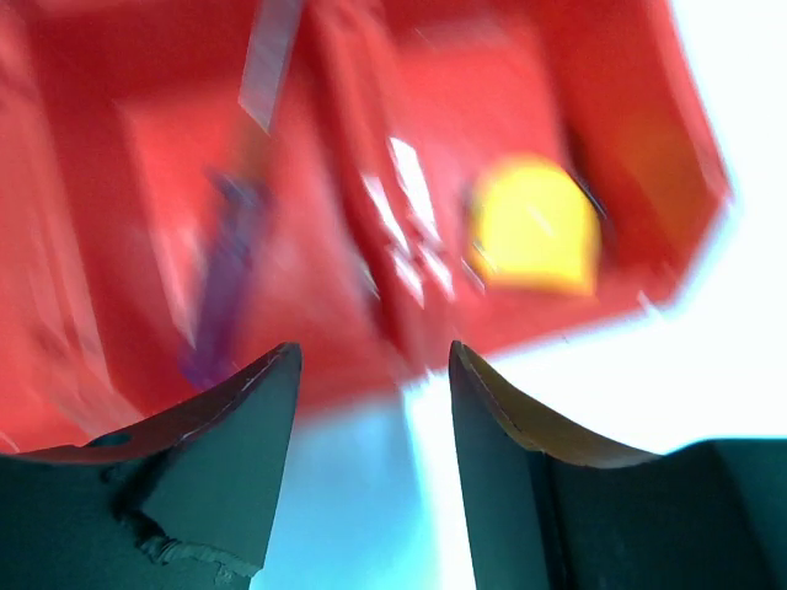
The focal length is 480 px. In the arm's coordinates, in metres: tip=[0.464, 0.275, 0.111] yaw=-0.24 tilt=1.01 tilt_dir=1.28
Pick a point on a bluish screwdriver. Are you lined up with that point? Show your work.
Bluish screwdriver: at (223, 283)
Going straight down, the gripper lands at: (367, 356)
Offset right in the picture ≈ -0.069 m
Offset up in the picture ≈ 0.035 m
Picture right, in the arm's axes = (cos(yaw), sin(yaw)) = (cos(-0.24), sin(-0.24)) = (0.971, -0.238)
Picture up, in the arm's axes = (-sin(yaw), cos(yaw)) = (0.238, 0.971)
Move = offset right × picture right + offset up × picture up = -0.069 × (0.971, -0.238) + 0.035 × (0.238, 0.971) = (-0.059, 0.050) m
New position = tip + move = (0.464, 0.275) + (-0.059, 0.050) = (0.405, 0.325) m
Distance to move = √((-0.059)² + 0.050²) = 0.077 m
Lined up (within 0.02 m)? 0.077 ≥ 0.02, so no
